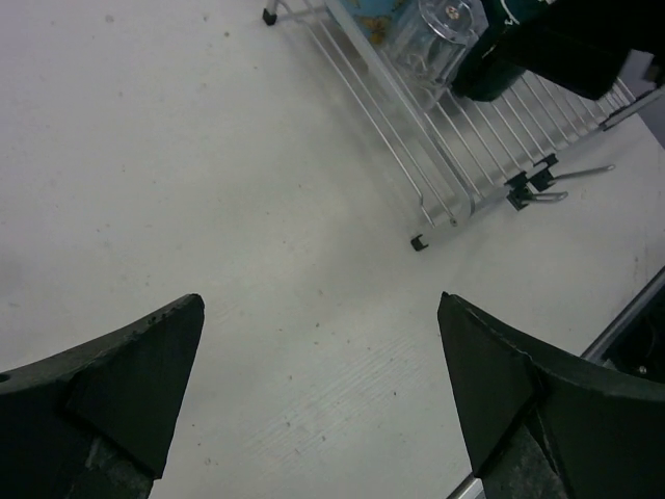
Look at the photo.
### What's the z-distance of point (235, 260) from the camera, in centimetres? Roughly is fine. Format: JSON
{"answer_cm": 35}

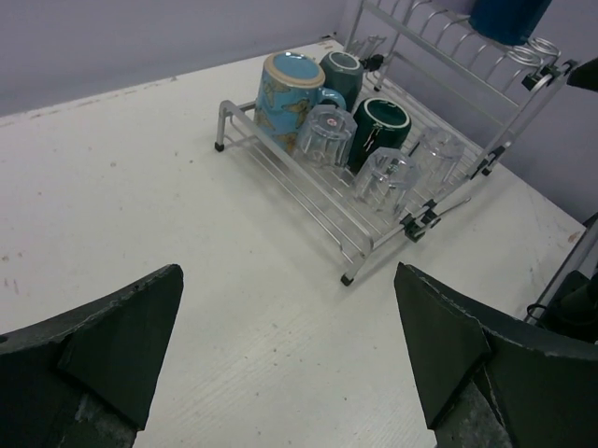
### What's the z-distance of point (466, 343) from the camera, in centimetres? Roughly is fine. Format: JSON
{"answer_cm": 9}

